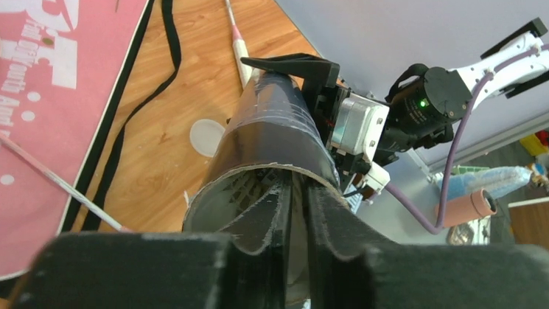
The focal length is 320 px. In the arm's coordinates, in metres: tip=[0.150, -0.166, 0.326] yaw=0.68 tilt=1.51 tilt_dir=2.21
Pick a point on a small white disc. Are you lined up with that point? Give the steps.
Small white disc: at (205, 136)
Where the gripper would land, going straight down: (299, 172)
Gap right in the picture ≈ 0.047 m (measured parallel to the ground, though from here the point appears left of the landing spot)
Gap up in the picture ≈ 0.218 m
Picture right, in the arm's axes = (cos(yaw), sin(yaw)) = (cos(0.68), sin(0.68)) = (0.778, 0.629)
Picture up, in the arm's axes = (-sin(yaw), cos(yaw)) = (-0.629, 0.778)
Move = gap right · picture right + gap up · picture up = 0.047 · (0.778, 0.629) + 0.218 · (-0.629, 0.778) = (-0.101, 0.199) m
Target = tip + move = (0.150, -0.166) + (-0.101, 0.199) = (0.049, 0.033) m
Length of the move = √((-0.101)² + 0.199²) = 0.223 m
Lined up (within 0.02 m)? 0.223 ≥ 0.02, so no
